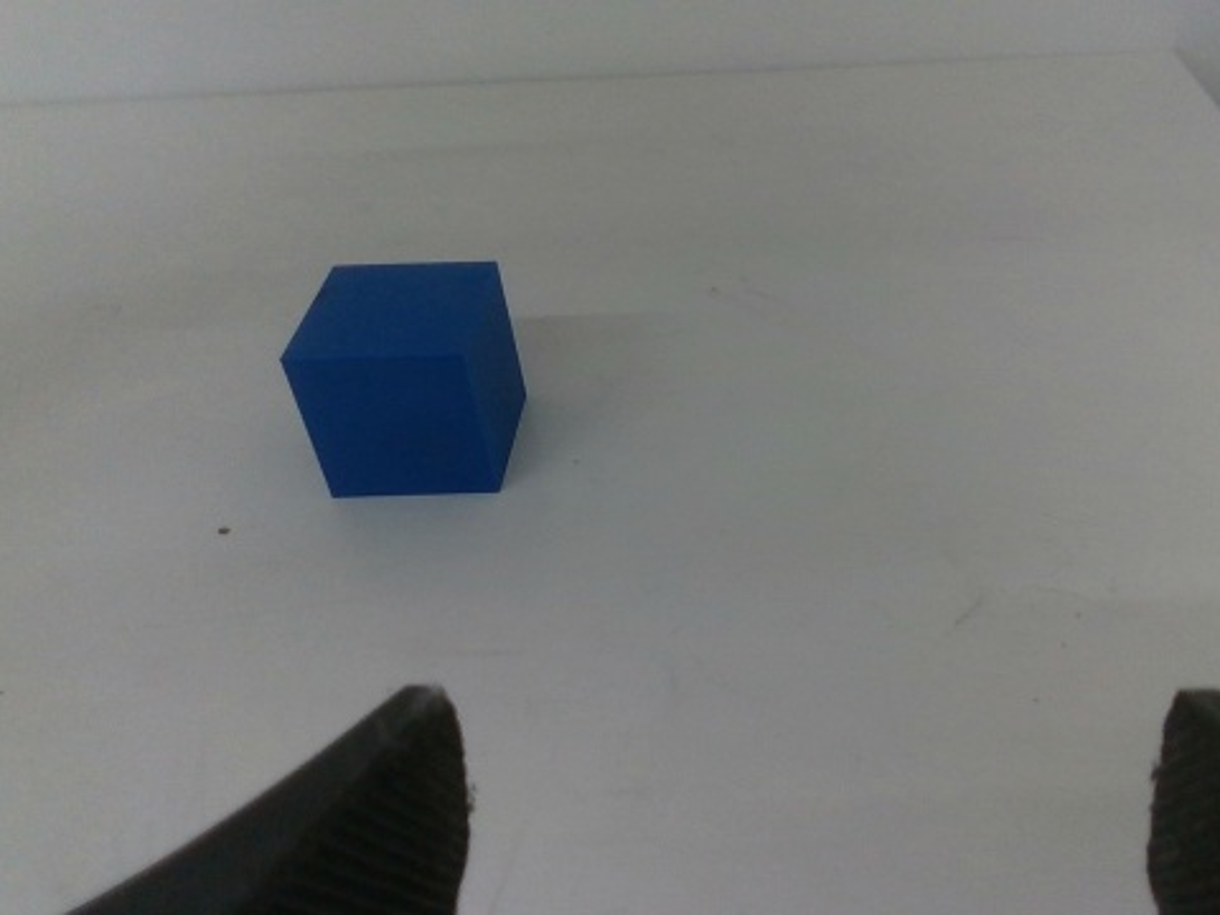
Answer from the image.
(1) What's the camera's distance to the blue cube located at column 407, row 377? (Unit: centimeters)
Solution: The blue cube located at column 407, row 377 sits 32.0 cm from the camera.
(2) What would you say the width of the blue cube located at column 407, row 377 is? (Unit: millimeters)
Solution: The width across the blue cube located at column 407, row 377 works out to 74 mm.
